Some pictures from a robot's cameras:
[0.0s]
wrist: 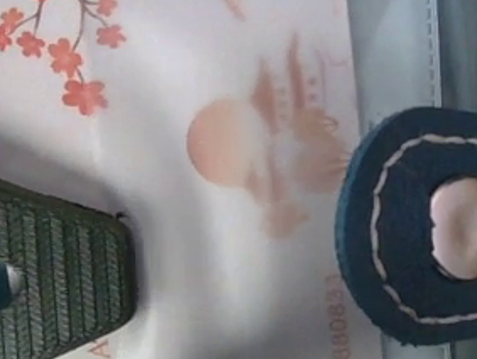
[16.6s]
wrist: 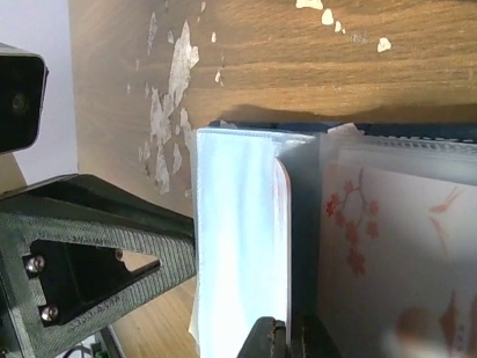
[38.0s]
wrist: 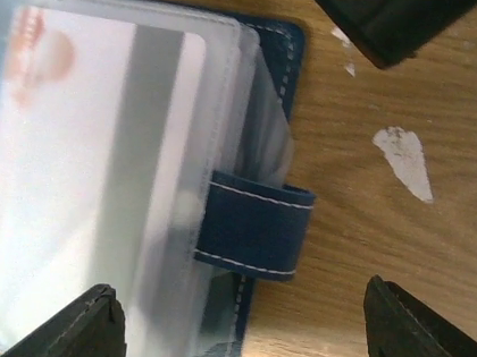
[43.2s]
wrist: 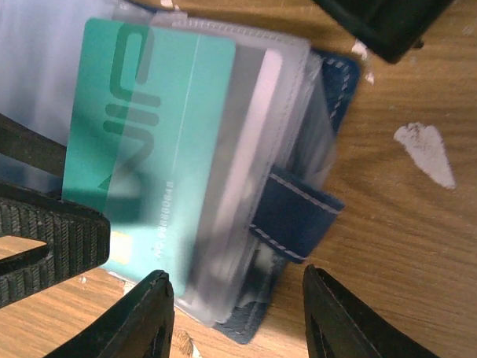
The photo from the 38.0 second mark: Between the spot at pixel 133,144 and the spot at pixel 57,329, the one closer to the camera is the spot at pixel 57,329.
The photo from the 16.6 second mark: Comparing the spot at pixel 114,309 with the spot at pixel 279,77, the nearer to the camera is the spot at pixel 279,77.
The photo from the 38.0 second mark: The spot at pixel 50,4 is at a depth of 11.0 centimetres.
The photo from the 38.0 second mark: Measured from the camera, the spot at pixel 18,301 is 11.4 centimetres away.
